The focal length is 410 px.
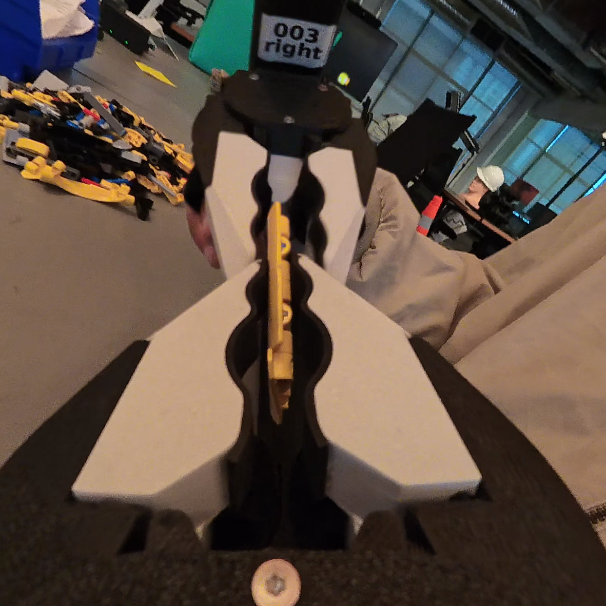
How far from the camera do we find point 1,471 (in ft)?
0.211

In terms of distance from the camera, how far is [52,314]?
23.0cm

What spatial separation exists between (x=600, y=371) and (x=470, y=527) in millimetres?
247

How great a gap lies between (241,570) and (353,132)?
0.220 meters

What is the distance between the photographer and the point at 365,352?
92 mm

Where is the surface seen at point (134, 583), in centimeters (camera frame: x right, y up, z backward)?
(-2.0, -3.4, -4.9)

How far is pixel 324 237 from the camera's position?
0.600 ft

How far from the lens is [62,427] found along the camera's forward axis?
7.2cm

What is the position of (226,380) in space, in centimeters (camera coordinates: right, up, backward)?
(-1.6, -1.5, -8.3)

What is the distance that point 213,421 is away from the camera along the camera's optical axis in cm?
7.5

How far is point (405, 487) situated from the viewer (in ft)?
0.215

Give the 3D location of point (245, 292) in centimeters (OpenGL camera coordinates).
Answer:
(-1.6, 0.3, -11.1)

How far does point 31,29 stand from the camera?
0.413 meters

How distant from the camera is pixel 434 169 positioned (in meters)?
3.200
